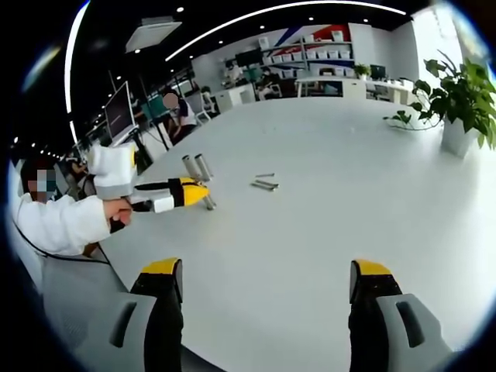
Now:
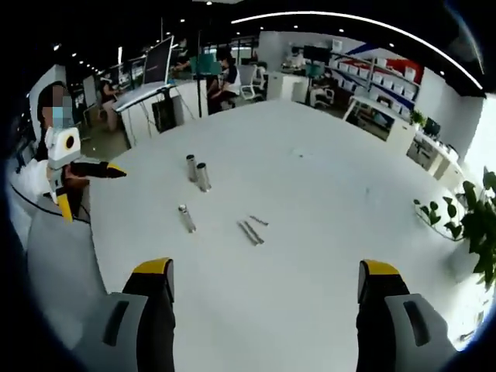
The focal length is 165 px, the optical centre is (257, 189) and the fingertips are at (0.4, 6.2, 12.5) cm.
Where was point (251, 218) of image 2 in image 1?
[259, 176]
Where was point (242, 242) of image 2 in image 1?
[260, 194]
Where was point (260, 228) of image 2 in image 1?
[270, 179]
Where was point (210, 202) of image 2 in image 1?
[218, 183]
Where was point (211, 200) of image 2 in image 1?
[218, 182]
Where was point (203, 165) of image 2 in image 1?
[199, 155]
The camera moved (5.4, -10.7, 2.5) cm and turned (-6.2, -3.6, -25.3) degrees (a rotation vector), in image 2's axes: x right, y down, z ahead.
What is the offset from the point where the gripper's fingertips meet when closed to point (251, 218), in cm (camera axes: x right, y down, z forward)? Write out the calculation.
In image 1: (259, 176)
Lens distortion: small
Without the rotation = (259, 176) rotated by (6.2, 3.6, 25.3) degrees = (279, 163)
Shift in y = 163 − 218 = -55 px
Pixels from centre = 163 − 189 = -26 px
Depth = (focal length × move down − pixels from centre × move ahead) ÷ shift = (165 × (-10.7) − (-26) × 2.5) ÷ (-55) = (-1765.5 − (-65)) ÷ (-55) = -1700.5 ÷ (-55) = 30.9 cm
Right of the camera = (x − centre x) × depth ÷ focal length = (251 − 257) × 30.9 ÷ 165 = -1.1 cm
Down from the camera = (y − centre y) × depth ÷ focal length = (218 − 189) × 30.9 ÷ 165 = 5.4 cm
From the fingertips = (right, down, depth) − fingertips = (-1.1, 5.4, 30.9) − (0.4, 6.2, 12.5) = (-1.5, -0.8, 18.4) cm
Between the fingers? no
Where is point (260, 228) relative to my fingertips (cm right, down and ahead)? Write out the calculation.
In image 1: (270, 179)
Lens distortion: small
Without the rotation = (270, 179) rotated by (6.2, 3.6, 25.3) degrees = (287, 170)
Shift in y = 170 − 228 = -58 px
Pixels from centre = 170 − 189 = -19 px
Depth = (focal length × move down − pixels from centre × move ahead) ÷ shift = (165 × (-10.7) − (-19) × 2.5) ÷ (-58) = (-1765.5 − (-47.5)) ÷ (-58) = -1718 ÷ (-58) = 29.6 cm
Right of the camera ≈ 0.4 cm
Down from the camera ≈ 7.3 cm
From the fingertips = (right, down, depth) − fingertips = (0.4, 7.3, 29.6) − (0.4, 6.2, 12.5) = (0.0, 1.1, 17.1) cm
Between the fingers? no
